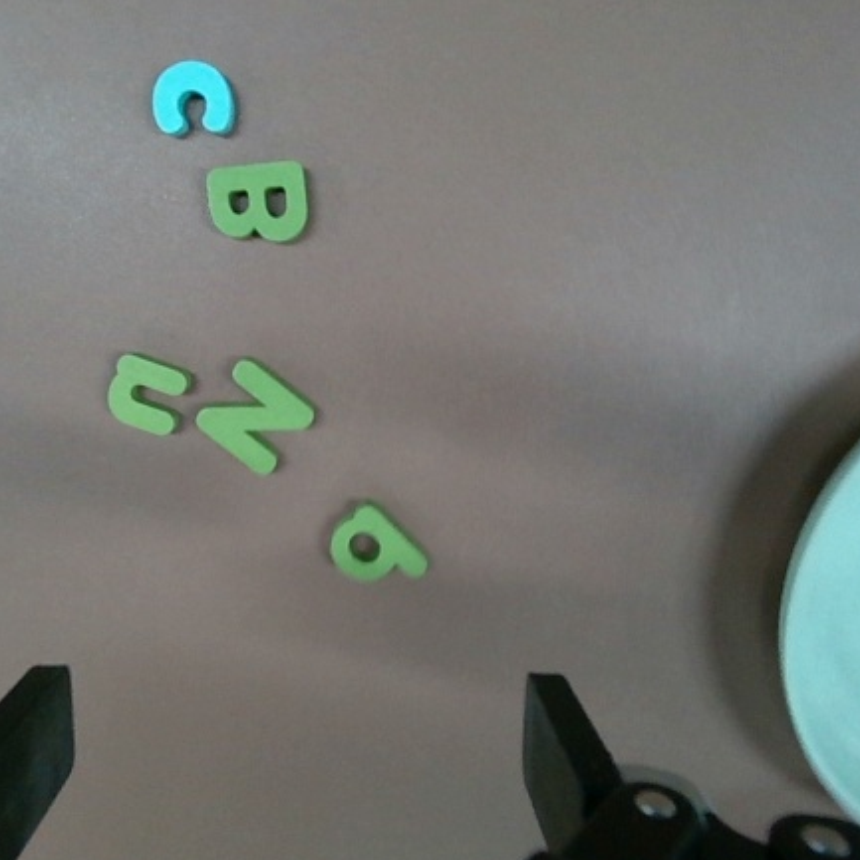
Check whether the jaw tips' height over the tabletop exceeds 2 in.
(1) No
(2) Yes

(2)

